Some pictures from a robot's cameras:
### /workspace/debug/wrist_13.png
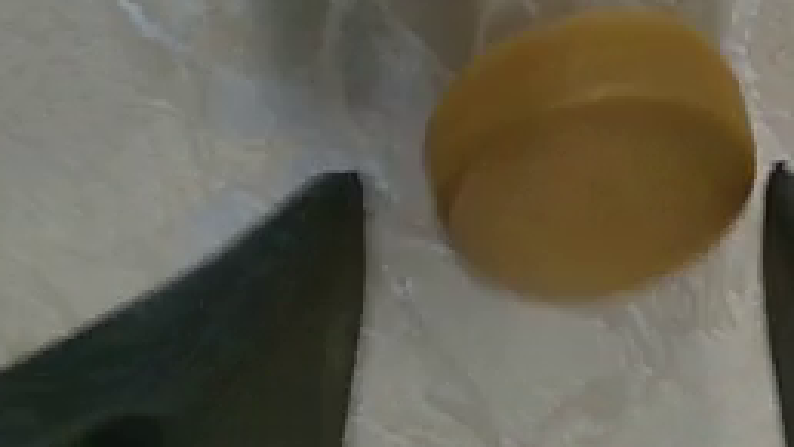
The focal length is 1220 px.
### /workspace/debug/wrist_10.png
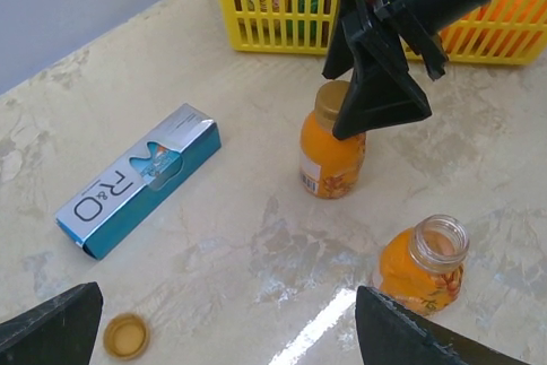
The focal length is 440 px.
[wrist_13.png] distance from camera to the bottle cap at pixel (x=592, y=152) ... 139 millimeters
